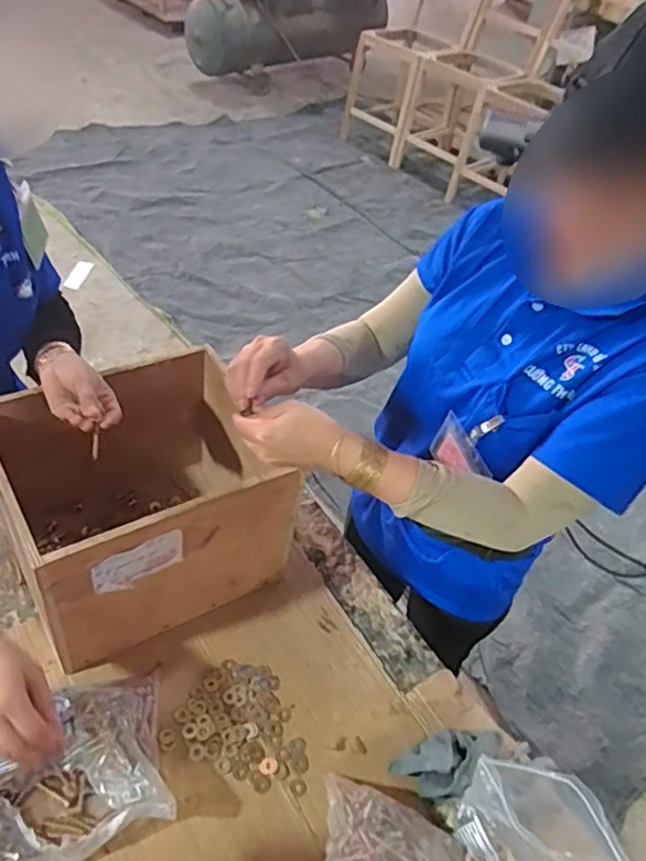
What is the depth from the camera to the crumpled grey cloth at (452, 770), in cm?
74.3
